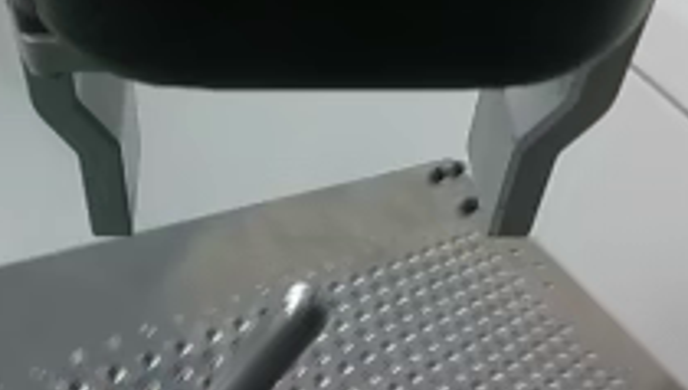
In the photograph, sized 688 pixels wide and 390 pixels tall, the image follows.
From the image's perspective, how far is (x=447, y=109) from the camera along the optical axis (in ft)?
3.996

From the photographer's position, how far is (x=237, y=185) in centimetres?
142.4

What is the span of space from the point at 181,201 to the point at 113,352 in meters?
1.110

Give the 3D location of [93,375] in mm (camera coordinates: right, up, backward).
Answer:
(-96, -70, -378)

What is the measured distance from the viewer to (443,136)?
4.024 ft

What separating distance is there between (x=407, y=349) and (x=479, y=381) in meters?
0.046

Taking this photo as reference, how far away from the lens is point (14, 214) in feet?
4.729

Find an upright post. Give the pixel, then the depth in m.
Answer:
(250,368), 0.221 m

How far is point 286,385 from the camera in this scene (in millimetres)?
440

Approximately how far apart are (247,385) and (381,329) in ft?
0.975

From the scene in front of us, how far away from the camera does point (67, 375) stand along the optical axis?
0.370 metres

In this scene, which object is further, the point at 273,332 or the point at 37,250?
the point at 37,250

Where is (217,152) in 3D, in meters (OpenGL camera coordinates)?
(-0.182, 0.062, -1.431)

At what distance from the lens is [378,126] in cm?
127.3

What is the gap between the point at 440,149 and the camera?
123.4 cm

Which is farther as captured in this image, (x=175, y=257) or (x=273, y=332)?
(x=175, y=257)

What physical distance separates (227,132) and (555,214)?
0.478 m
